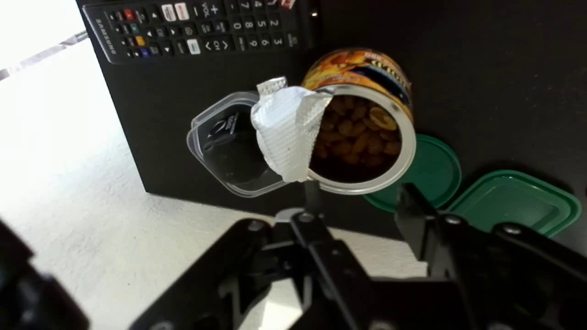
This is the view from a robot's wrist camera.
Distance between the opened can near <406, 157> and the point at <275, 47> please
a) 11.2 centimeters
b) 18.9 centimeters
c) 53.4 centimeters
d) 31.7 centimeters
a) 11.2 centimeters
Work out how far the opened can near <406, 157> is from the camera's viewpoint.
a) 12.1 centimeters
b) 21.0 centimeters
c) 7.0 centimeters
b) 21.0 centimeters
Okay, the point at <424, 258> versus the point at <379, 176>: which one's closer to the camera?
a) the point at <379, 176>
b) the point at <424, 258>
b) the point at <424, 258>
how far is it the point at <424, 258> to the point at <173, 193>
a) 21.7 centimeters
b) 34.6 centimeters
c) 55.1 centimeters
b) 34.6 centimeters
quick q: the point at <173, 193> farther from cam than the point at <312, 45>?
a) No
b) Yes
b) Yes
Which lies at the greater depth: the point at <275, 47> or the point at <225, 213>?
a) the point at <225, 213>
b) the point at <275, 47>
a) the point at <225, 213>
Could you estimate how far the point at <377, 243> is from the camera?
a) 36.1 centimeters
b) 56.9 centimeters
a) 36.1 centimeters
